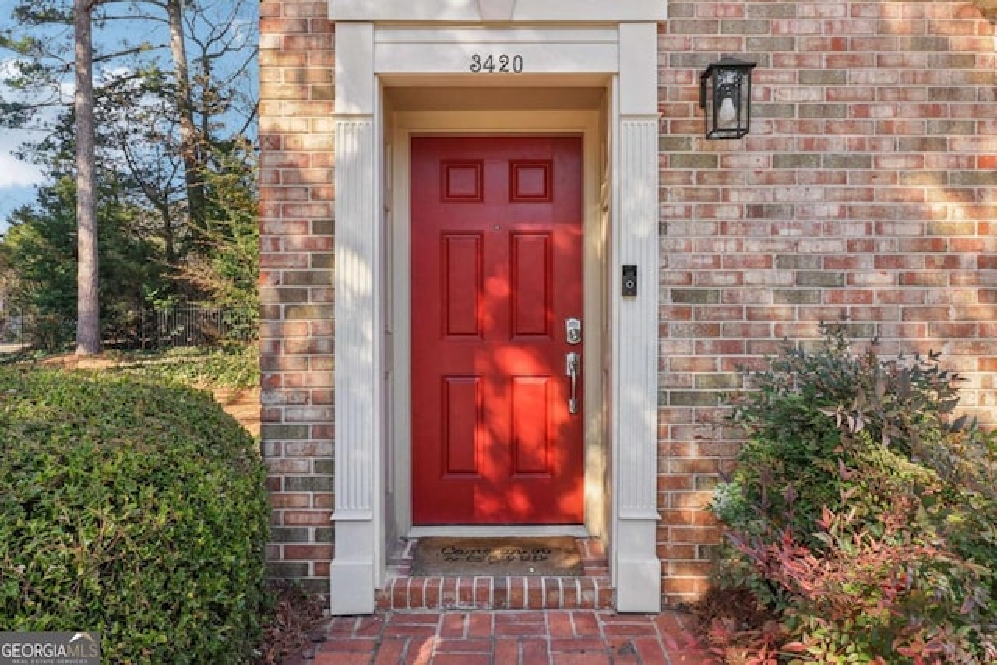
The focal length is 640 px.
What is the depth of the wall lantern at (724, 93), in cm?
260.9
